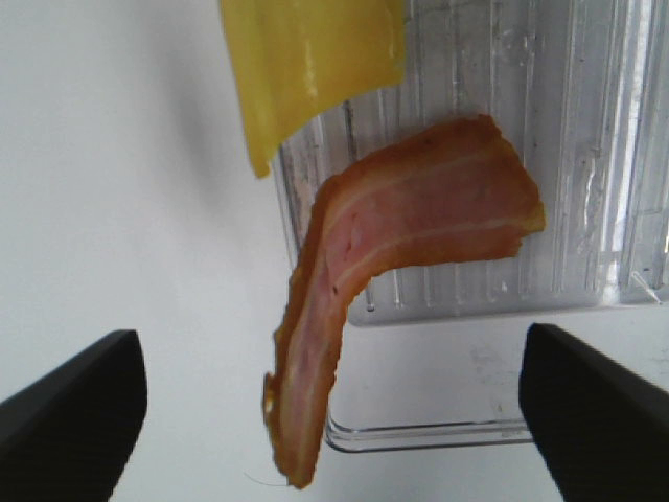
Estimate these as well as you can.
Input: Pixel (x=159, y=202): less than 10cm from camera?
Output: No
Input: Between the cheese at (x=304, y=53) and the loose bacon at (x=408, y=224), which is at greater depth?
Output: The loose bacon
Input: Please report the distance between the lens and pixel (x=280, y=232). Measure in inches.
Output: About 7.0in
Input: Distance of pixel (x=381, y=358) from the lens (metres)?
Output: About 0.199m
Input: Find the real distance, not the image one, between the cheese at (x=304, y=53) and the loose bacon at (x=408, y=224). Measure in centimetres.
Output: About 7.0cm
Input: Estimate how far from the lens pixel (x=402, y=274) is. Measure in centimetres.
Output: About 18.3cm
